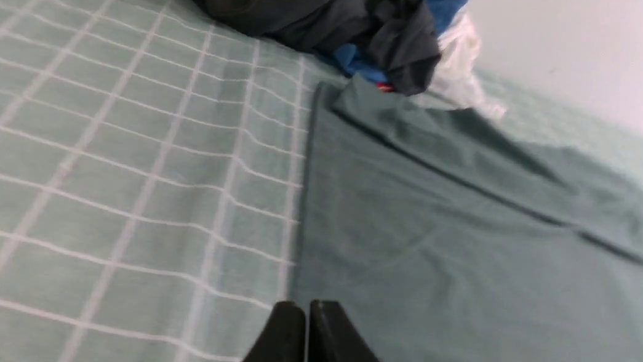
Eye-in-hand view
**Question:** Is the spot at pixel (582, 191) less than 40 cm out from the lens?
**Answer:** no

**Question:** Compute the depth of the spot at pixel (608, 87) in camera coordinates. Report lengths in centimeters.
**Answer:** 82.8 cm

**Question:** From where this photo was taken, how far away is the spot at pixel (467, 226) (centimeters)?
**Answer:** 45.4 cm

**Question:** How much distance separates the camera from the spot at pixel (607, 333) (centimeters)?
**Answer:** 43.7 cm

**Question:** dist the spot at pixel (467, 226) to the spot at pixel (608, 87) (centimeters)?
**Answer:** 50.6 cm

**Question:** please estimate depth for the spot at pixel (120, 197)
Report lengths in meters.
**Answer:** 0.315 m

